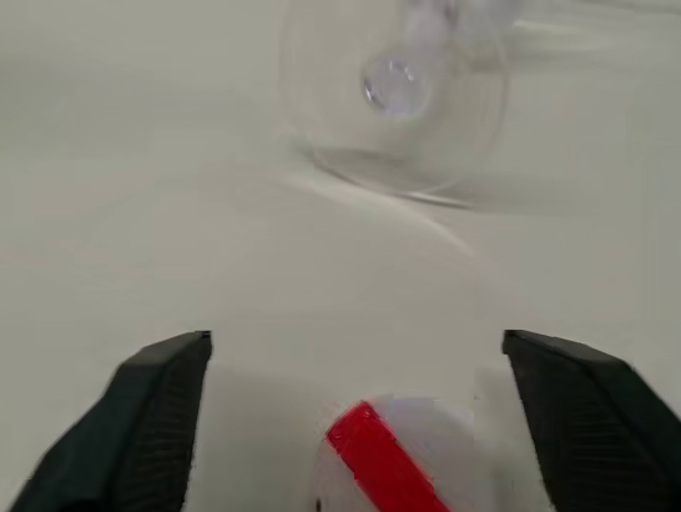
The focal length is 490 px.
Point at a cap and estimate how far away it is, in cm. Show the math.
Location: (402, 485)
Edge pixels: (314, 498), (494, 498)
Size in pixels = 494 − 314 = 180 px
Actual size ≈ 3.6 cm
Distance from the camera = focal length × actual size ÷ size in pixels = 490 × 3.6 ÷ 180 = 9.8 cm
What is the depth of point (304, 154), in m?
0.18
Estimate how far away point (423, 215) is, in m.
0.17
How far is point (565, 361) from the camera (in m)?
0.08
